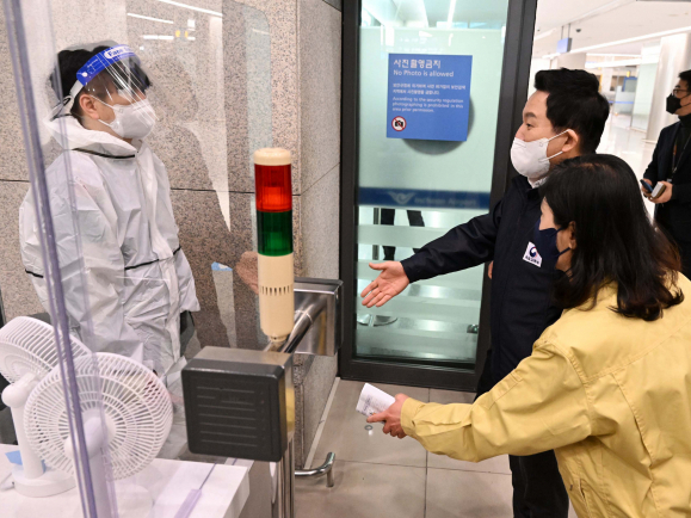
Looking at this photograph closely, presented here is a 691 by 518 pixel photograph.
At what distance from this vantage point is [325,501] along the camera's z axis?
86.2 inches

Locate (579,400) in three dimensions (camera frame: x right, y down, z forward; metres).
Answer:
(0.44, 0.27, 1.04)

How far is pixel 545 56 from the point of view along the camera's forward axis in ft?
64.2

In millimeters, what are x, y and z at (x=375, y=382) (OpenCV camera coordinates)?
(168, 693, 3097)

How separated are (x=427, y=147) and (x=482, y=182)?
0.32 metres

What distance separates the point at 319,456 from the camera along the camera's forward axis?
2462 millimetres

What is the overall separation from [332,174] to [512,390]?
1672 mm

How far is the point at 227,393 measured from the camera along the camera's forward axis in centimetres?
61

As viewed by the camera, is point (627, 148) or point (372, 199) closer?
point (372, 199)

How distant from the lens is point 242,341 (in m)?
0.77

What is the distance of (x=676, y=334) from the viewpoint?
41.7 inches

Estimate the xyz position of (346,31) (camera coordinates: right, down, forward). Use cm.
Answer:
(1, -106, 257)

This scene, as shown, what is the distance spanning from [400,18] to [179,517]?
2.37 metres

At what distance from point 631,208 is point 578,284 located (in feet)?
0.65

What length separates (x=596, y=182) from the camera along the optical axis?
3.74ft

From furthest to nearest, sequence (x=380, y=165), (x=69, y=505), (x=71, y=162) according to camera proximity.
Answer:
(x=380, y=165) > (x=69, y=505) > (x=71, y=162)

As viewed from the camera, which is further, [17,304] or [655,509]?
[655,509]

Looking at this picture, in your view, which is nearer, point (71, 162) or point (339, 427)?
point (71, 162)

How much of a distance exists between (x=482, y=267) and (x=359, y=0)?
145 centimetres

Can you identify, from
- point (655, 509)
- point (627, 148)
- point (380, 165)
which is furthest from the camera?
point (627, 148)

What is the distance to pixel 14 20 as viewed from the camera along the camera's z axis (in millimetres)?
456

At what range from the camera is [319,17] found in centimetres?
211

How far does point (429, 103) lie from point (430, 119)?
79 millimetres
